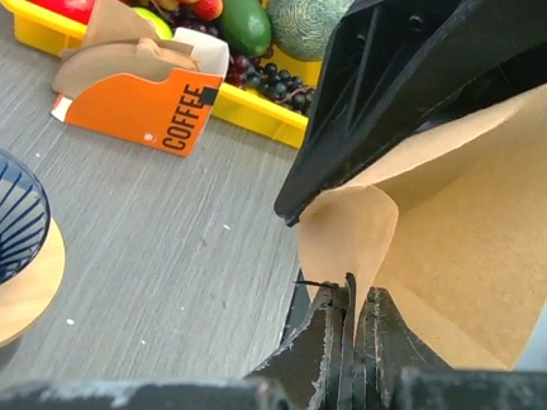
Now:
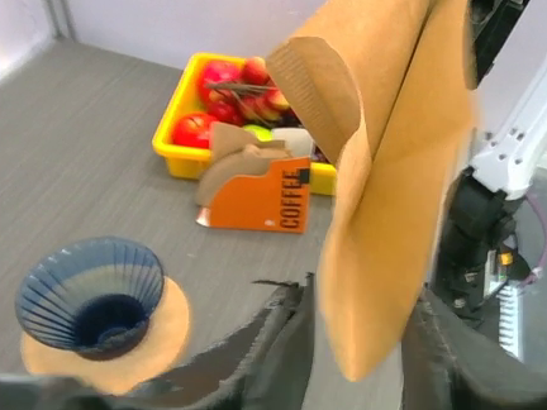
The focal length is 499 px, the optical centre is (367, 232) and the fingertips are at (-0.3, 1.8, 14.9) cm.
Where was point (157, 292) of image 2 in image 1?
[37, 229]
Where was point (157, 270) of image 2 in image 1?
[39, 198]
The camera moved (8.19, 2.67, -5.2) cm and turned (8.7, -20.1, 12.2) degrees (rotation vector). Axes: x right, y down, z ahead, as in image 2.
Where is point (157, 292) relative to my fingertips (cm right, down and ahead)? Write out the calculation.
Same point in image 1: (37, 229)
Lens distortion: small
Without the rotation = (37, 229) rotated by (-8.7, 20.1, -12.2) degrees = (257, 345)
Parallax in x = 257 - 157 = 100 px
Pixels from centre = 257 - 367 = -110 px
Depth = (focal length * move right - pixels from centre * move ahead) / parallax = (499 * 8.19 - (-110) * (-5.2)) / 100 = (4086.81 - 572) / 100 = 3514.81 / 100 = 35.1 cm
Right of the camera = (x - centre x) * depth / focal length = (157 - 367) * 35.1 / 499 = -14.8 cm
Down from the camera = (y - centre y) * depth / focal length = (292 - 232) * 35.1 / 499 = 4.2 cm
From the fingertips = (right, down, depth) - fingertips = (-14.8, 4.2, 35.1) - (-0.3, 1.8, 14.9) = (-14.5, 2.4, 20.2) cm
Is that point where the fingertips would close? no
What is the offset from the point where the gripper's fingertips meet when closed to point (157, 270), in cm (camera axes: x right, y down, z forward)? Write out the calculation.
Same point in image 1: (39, 198)
Lens distortion: small
Without the rotation = (39, 198) rotated by (-8.7, 20.1, -12.2) degrees = (255, 317)
Parallax in x = 255 - 157 = 98 px
Pixels from centre = 255 - 367 = -112 px
Depth = (focal length * move right - pixels from centre * move ahead) / parallax = (499 * 8.19 - (-112) * (-5.2)) / 98 = (4086.81 - 582.4) / 98 = 3504.41 / 98 = 35.8 cm
Right of the camera = (x - centre x) * depth / focal length = (157 - 367) * 35.8 / 499 = -15.1 cm
Down from the camera = (y - centre y) * depth / focal length = (270 - 232) * 35.8 / 499 = 2.7 cm
From the fingertips = (right, down, depth) - fingertips = (-15.1, 2.7, 35.8) - (-0.3, 1.8, 14.9) = (-14.8, 0.9, 20.9) cm
Is that point where the fingertips would close? no
